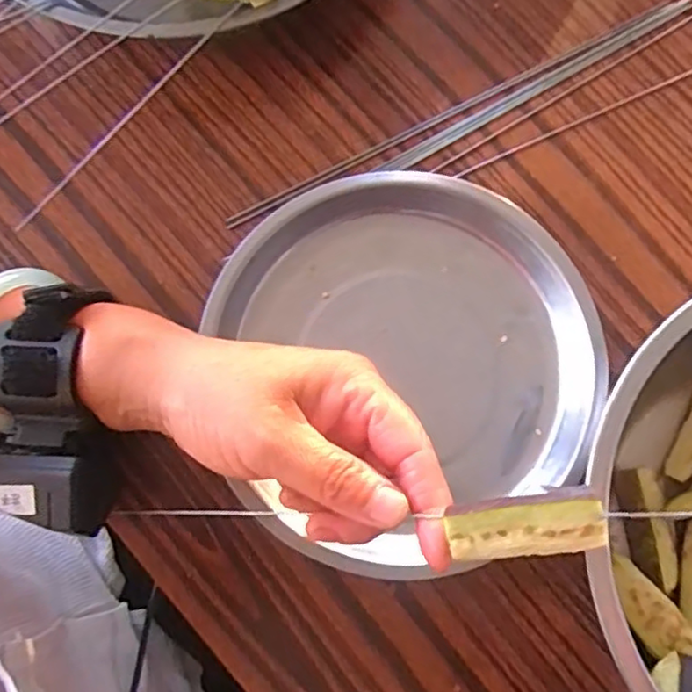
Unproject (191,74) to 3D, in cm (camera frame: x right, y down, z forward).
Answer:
(-8.3, -14.6, 35.5)

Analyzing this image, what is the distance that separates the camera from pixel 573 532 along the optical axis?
0.210 m

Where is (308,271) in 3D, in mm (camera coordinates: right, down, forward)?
(-19, -37, 333)

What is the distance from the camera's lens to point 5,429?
0.923 feet

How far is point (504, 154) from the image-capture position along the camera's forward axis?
35.1cm

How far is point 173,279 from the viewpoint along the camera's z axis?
13.18 inches

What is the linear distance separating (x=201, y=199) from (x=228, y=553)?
0.581 feet

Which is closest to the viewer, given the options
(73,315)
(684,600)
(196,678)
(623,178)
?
(73,315)

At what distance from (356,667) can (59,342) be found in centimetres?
19.6

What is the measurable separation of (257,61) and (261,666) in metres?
0.304

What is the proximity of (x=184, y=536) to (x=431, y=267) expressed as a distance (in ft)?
0.580

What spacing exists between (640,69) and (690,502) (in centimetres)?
23.0

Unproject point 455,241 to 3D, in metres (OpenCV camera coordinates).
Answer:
(0.055, -0.053, 0.331)

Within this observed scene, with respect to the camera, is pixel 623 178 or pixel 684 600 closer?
pixel 684 600

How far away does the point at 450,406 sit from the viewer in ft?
1.087

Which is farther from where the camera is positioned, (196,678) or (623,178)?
(196,678)

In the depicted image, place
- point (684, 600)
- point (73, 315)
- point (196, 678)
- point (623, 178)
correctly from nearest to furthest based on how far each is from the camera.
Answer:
point (73, 315) < point (684, 600) < point (623, 178) < point (196, 678)

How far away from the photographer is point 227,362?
9.56 inches

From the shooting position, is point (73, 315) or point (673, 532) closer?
point (73, 315)

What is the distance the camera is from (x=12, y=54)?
1.169 feet

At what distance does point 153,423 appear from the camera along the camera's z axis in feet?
0.880

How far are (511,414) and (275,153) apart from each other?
0.181 m

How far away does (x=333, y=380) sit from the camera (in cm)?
24.2
